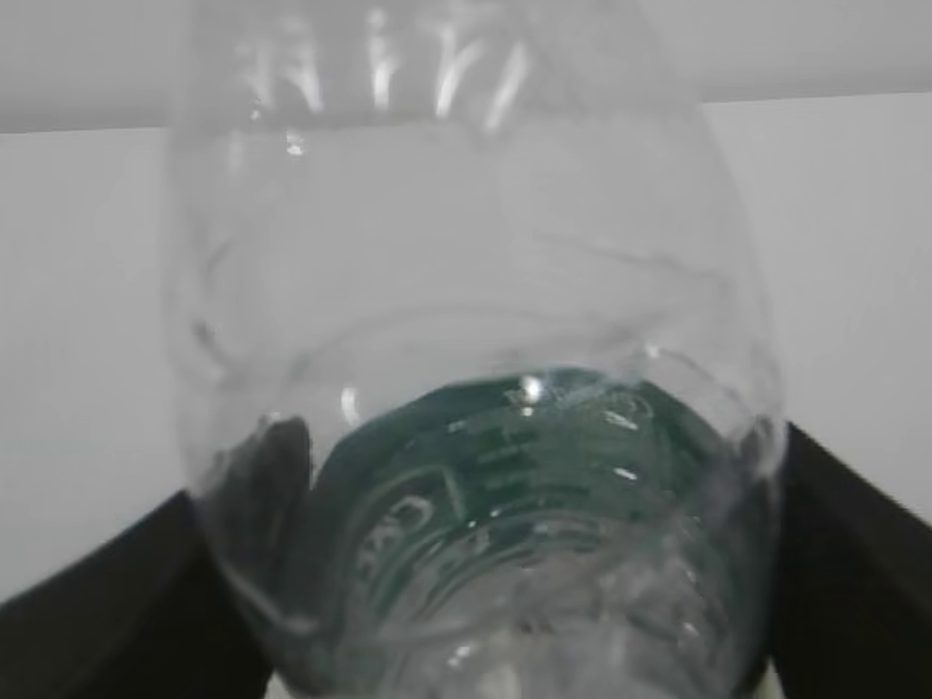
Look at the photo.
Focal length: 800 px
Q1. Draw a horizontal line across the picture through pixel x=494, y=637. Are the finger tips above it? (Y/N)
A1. Y

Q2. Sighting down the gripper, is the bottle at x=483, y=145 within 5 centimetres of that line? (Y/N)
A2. Y

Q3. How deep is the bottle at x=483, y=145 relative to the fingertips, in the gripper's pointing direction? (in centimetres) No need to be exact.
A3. 26

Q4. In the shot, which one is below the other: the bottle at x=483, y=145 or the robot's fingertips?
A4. the robot's fingertips

